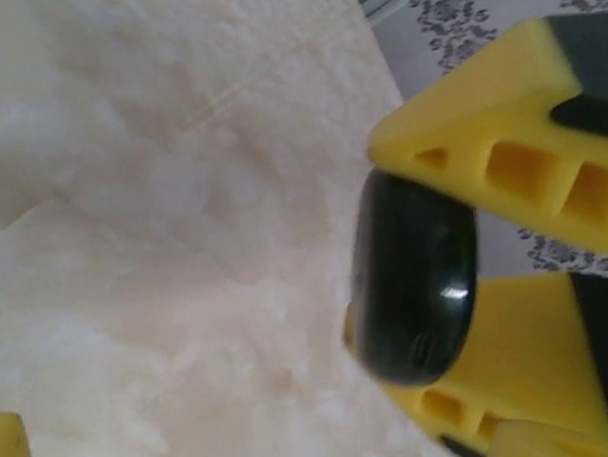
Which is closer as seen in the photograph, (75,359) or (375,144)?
(375,144)

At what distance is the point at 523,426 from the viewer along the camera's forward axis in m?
0.092

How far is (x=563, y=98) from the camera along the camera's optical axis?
0.088 m

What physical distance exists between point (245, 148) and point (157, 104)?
6.3 cm

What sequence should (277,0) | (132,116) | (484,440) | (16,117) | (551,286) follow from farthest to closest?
(277,0), (132,116), (16,117), (551,286), (484,440)

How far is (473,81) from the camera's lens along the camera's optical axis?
0.106 meters

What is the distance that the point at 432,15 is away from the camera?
0.684m

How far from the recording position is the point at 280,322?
27.8cm

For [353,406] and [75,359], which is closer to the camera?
[75,359]

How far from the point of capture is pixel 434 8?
68.3 cm

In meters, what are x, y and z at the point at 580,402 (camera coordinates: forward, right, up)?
(0.131, 0.061, -0.038)

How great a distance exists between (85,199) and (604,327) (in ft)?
0.557

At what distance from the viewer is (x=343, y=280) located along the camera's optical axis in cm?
34.8

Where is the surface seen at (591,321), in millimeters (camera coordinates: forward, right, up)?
(151, 72, -24)

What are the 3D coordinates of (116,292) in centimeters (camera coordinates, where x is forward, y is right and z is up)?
(20.2, -6.7, -2.3)

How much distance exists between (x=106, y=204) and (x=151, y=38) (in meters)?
0.112

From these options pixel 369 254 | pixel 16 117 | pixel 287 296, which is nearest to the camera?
pixel 369 254

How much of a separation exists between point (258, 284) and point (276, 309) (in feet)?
0.049

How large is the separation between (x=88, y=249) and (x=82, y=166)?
0.114ft

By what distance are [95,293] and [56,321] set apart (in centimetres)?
2.0

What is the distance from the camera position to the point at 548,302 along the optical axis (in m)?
0.155

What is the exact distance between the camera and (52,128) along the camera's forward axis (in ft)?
0.682

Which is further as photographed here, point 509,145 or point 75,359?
point 75,359
